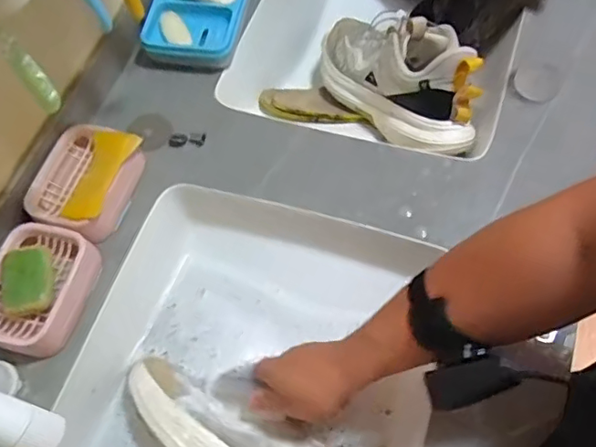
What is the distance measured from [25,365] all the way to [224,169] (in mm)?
284

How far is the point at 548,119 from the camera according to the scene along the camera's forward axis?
64.4cm

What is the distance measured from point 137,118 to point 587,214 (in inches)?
20.37

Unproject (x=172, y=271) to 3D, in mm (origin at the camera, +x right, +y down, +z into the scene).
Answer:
(-144, 56, 652)

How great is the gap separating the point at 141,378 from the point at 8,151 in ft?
0.903

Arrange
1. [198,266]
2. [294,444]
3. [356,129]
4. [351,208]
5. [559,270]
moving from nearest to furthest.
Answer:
[559,270] → [294,444] → [351,208] → [198,266] → [356,129]

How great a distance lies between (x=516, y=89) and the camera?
658 millimetres

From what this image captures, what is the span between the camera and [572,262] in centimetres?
36.8

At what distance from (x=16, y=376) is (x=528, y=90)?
63.4cm

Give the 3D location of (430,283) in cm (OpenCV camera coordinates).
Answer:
(10.5, 4.8, 43.3)

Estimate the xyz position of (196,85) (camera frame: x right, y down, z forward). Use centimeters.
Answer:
(-12.5, -17.0, 70.9)

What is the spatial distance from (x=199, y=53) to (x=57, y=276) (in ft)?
1.041

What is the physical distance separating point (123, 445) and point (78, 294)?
0.163 metres

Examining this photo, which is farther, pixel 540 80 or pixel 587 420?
pixel 540 80

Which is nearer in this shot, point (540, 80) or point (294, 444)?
point (294, 444)

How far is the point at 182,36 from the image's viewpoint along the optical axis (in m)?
0.726

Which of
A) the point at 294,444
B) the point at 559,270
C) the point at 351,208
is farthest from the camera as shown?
the point at 351,208

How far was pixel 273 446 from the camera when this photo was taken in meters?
0.546

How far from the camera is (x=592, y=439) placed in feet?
1.467

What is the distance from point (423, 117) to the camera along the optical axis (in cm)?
65.8

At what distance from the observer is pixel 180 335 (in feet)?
2.075

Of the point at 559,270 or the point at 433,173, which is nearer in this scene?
the point at 559,270

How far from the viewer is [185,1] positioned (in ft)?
2.427
